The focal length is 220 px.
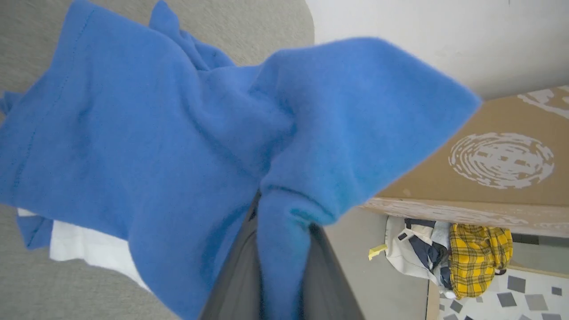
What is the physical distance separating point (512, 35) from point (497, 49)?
0.035 metres

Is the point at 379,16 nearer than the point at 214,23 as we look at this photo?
No

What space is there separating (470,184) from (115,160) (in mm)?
652

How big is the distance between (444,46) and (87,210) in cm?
63.1

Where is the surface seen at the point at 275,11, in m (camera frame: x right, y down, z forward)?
(-0.010, -0.202, 0.296)

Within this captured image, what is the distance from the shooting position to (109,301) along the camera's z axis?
162 millimetres

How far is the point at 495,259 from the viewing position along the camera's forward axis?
920 millimetres

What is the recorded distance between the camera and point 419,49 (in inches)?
18.95

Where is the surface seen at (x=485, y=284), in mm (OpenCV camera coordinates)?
(900, 558, 926)

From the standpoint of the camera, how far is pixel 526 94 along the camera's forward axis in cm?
45.8

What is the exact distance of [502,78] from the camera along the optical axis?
491 mm

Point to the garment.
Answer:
(178, 134)

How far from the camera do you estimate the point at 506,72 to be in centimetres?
47.1

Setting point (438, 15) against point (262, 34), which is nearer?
point (262, 34)

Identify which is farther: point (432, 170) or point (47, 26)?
point (432, 170)

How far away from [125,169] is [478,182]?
2.123 ft

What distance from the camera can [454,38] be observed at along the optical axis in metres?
0.433

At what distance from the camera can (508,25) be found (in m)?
0.379
